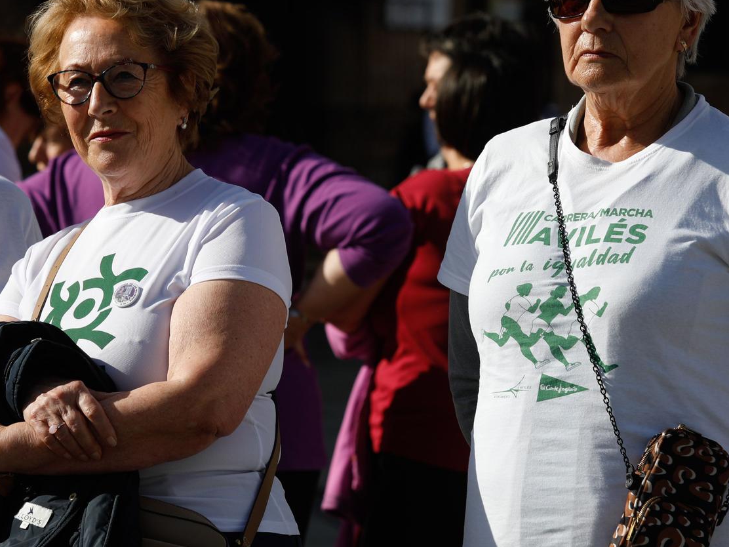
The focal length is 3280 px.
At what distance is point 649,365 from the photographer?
504 centimetres

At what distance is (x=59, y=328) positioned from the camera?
16.9ft

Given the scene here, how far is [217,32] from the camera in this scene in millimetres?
7332

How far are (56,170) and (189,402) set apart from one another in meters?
2.76

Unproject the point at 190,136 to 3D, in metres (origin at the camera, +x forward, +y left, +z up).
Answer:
(5.73, 0.30, 0.24)

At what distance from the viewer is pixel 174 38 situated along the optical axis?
17.7 ft

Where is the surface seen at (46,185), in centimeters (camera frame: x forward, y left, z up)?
(752, 73, 20)

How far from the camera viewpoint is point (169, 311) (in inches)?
201

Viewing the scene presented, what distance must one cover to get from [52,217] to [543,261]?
242cm

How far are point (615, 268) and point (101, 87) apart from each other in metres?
0.90

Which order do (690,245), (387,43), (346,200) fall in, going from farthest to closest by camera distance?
(387,43)
(346,200)
(690,245)

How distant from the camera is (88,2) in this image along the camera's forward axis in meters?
5.38

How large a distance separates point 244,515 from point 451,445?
7.79 feet

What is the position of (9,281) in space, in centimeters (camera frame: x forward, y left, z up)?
(576, 62, -1)

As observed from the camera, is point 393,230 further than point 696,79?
No

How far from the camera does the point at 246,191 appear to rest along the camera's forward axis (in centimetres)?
538

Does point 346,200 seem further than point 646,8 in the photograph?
Yes

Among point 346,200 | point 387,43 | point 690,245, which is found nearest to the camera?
point 690,245

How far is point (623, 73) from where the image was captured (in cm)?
528

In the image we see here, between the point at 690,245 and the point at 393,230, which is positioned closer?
the point at 690,245

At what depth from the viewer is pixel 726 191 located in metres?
5.08

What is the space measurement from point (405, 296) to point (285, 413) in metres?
0.55

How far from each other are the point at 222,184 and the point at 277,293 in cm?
35
